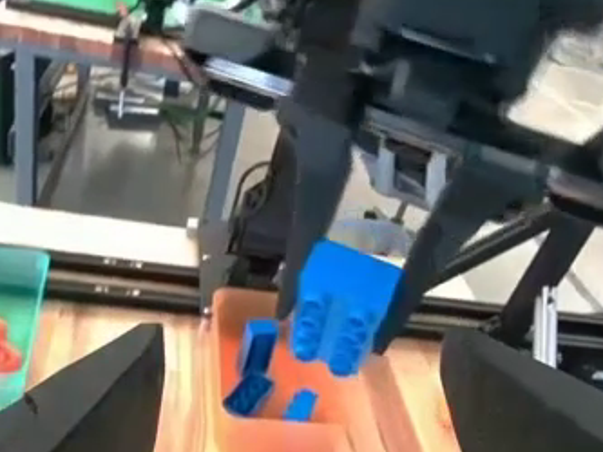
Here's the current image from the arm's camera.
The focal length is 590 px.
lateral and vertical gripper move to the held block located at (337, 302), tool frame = 2 cm to the right, 4 cm down.
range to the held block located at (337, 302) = 23 cm.
